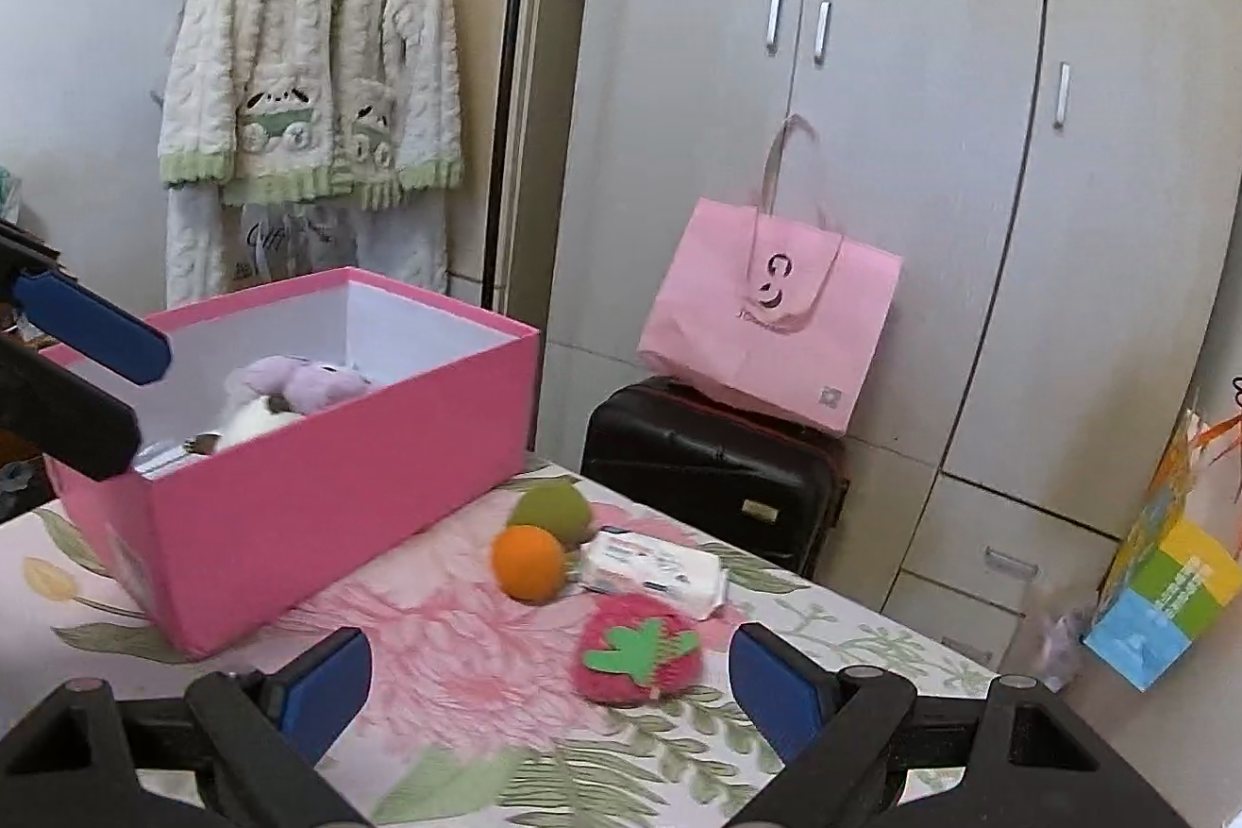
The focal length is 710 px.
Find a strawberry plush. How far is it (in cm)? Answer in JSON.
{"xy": [637, 651], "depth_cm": 32.7}
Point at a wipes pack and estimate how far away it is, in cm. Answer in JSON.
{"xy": [656, 566], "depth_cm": 40.8}
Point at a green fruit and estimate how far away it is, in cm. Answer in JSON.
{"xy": [552, 510], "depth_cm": 43.0}
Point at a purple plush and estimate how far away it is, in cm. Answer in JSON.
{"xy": [307, 382], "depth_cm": 41.7}
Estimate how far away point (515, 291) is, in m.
1.398
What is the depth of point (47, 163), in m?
1.148
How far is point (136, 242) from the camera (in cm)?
142.2
